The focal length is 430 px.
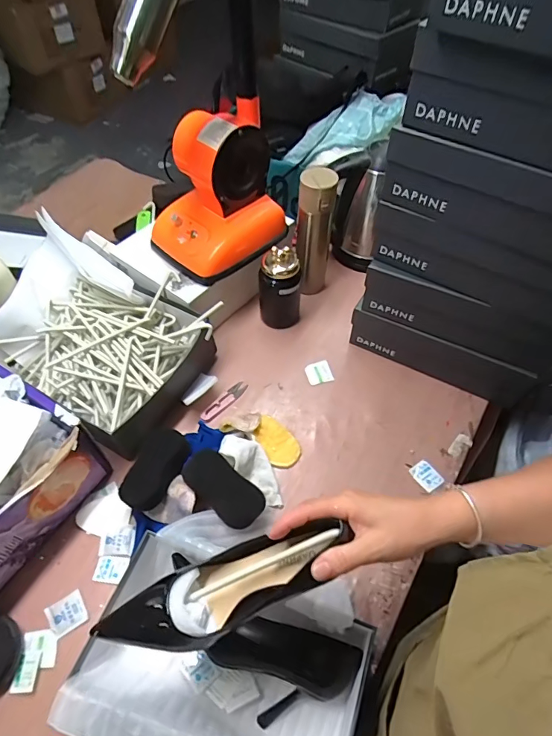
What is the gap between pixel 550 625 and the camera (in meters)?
0.23

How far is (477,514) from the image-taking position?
1.222 feet

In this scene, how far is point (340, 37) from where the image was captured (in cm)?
99.8

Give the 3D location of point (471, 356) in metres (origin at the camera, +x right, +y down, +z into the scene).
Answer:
(0.305, -0.017, 0.693)

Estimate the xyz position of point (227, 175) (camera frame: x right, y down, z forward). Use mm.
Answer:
(-78, -307, 709)

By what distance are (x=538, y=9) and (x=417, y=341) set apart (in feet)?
1.45

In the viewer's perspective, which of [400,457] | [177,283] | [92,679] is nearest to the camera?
[92,679]

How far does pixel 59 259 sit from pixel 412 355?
656 mm

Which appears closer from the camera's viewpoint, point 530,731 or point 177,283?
point 530,731

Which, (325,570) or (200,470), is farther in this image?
(200,470)

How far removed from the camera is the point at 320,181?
0.72 meters

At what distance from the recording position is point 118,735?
1.331 feet

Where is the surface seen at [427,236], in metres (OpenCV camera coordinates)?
(0.201, -0.173, 0.594)

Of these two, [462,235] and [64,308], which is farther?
[64,308]

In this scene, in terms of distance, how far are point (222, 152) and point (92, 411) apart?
0.46 meters

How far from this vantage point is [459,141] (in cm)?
49.9

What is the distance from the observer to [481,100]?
45.8 cm

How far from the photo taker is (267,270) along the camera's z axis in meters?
0.75

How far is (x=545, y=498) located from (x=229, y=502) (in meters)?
0.39

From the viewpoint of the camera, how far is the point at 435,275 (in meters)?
0.63

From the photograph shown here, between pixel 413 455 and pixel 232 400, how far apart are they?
0.31 meters

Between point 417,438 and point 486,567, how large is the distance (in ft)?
1.34

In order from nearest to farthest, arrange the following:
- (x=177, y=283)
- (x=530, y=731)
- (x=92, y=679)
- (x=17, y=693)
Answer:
(x=530, y=731) → (x=92, y=679) → (x=17, y=693) → (x=177, y=283)
